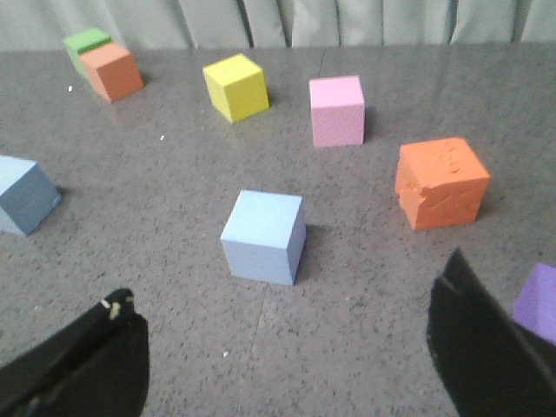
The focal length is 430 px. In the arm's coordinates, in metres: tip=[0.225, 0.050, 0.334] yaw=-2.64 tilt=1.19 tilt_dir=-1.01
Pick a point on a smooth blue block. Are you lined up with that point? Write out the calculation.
Smooth blue block: at (29, 195)
Where the gripper would land if lowered vertically: below the picture
Gap right in the picture ~ -0.299 m
Gap up in the picture ~ 0.283 m
Picture right, in the arm's axes = (cos(yaw), sin(yaw)) = (cos(-2.64), sin(-2.64)) = (-0.877, -0.481)
Picture up, in the arm's axes = (-sin(yaw), cos(yaw)) = (0.481, -0.877)
Move = gap right * picture right + gap up * picture up = -0.299 * (-0.877, -0.481) + 0.283 * (0.481, -0.877) = (0.398, -0.104) m
Goal = tip + move = (0.225, 0.050) + (0.398, -0.104) = (0.623, -0.054) m
Length of the move = sqrt(0.398**2 + (-0.104)**2) = 0.411 m
Lined up (within 0.02 m)? 0.411 >= 0.02, so no
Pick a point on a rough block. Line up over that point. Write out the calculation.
Rough block: at (336, 97)
Where the gripper would land if lowered vertically: below the picture
Gap right in the picture ~ 0.044 m
Gap up in the picture ~ 0.375 m
Picture right, in the arm's axes = (cos(yaw), sin(yaw)) = (cos(-2.64), sin(-2.64)) = (-0.877, -0.481)
Picture up, in the arm's axes = (-sin(yaw), cos(yaw)) = (0.481, -0.877)
Move = gap right * picture right + gap up * picture up = 0.044 * (-0.877, -0.481) + 0.375 * (0.481, -0.877) = (0.142, -0.350) m
Goal = tip + move = (0.225, 0.050) + (0.142, -0.350) = (0.367, -0.300) m
Length of the move = sqrt(0.142**2 + (-0.350)**2) = 0.378 m
Already lined up (within 0.02 m)? 0.378 >= 0.02, so no
